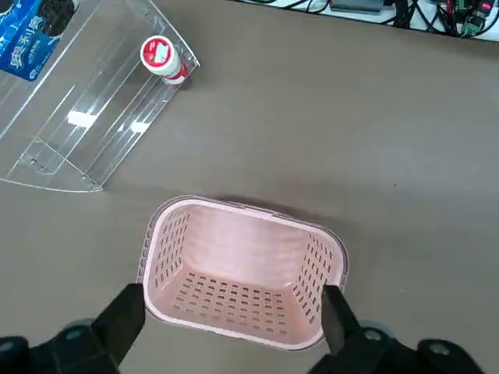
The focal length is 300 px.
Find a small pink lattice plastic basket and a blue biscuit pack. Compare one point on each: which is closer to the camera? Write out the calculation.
Small pink lattice plastic basket: pixel (231, 269), depth ≈ 61.2 cm
Blue biscuit pack: pixel (33, 25), depth ≈ 33.9 cm
Depths: 33.9 < 61.2
Answer: blue biscuit pack
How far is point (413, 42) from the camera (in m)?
0.578
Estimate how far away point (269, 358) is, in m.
0.641
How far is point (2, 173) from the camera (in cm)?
59.7
